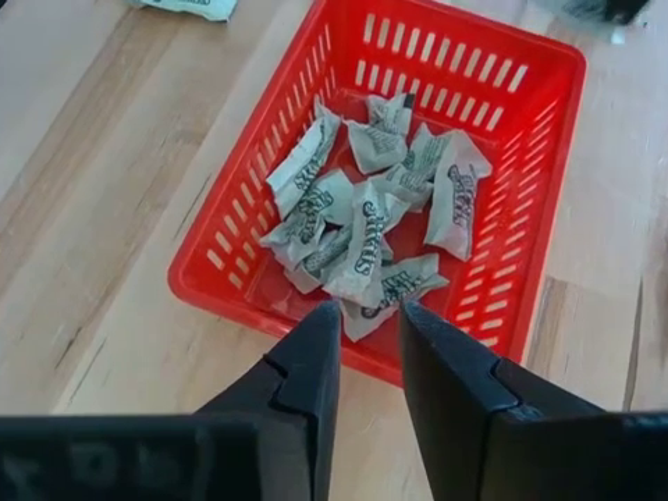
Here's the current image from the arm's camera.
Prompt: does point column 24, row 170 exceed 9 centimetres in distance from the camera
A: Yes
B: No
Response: A

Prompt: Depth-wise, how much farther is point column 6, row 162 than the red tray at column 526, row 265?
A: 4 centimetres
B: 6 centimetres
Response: B

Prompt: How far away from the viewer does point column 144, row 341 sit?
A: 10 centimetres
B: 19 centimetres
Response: B

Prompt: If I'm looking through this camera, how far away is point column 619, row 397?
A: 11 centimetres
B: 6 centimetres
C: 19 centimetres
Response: C

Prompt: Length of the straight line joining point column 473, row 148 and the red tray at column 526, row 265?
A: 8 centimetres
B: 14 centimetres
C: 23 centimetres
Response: A

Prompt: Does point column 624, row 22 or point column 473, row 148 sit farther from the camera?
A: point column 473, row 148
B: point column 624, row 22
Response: B

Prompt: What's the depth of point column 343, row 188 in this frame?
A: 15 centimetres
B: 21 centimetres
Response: B

